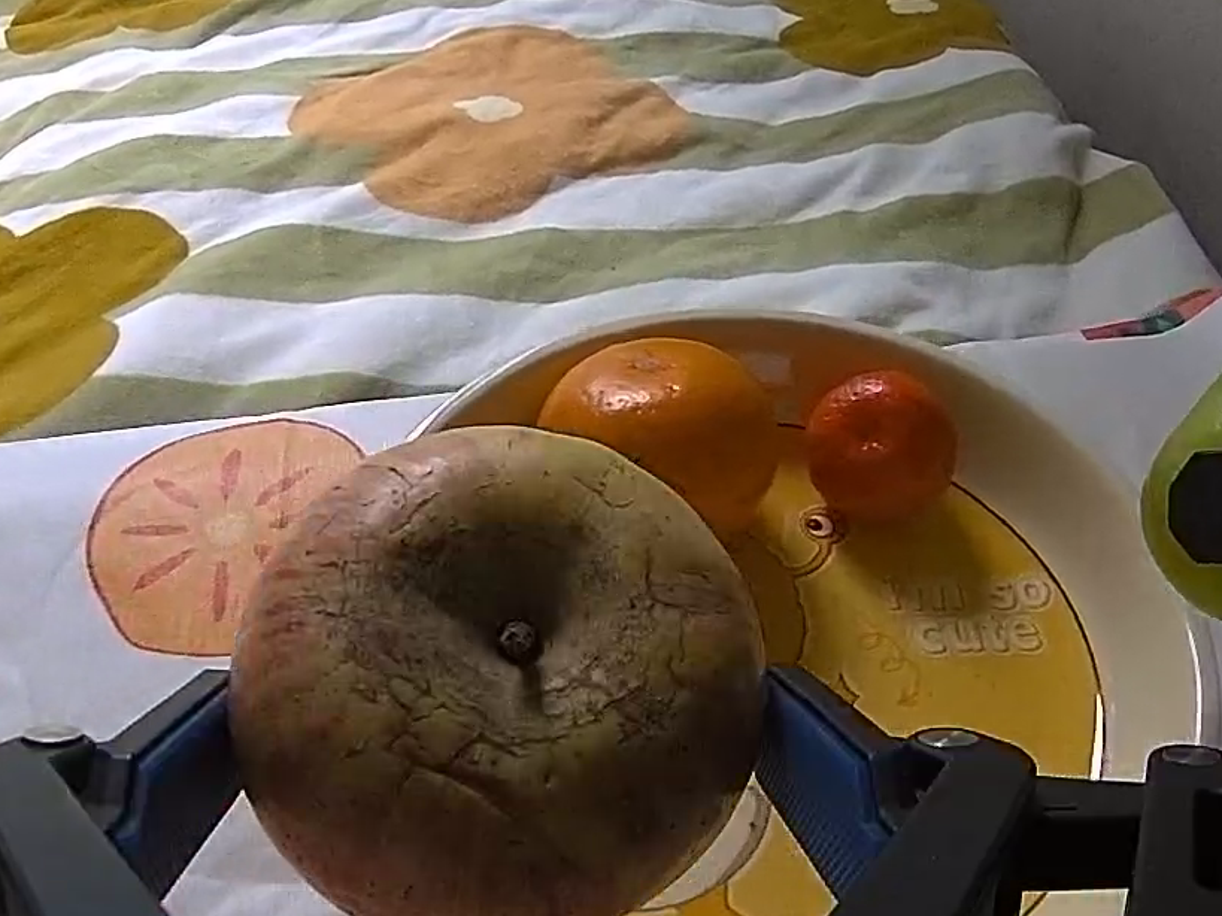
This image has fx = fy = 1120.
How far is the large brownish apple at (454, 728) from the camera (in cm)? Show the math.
True span ≈ 6.5 cm
Edge pixels: (306, 877), (682, 500)
Span in the image = √((682 - 306)² + (877 - 500)²) = 532 px
Distance = focal length × true span / span in the image = 1120 × 6.5 / 532 = 13.7 cm
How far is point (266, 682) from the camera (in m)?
0.123
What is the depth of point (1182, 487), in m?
0.149
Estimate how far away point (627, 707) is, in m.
0.120
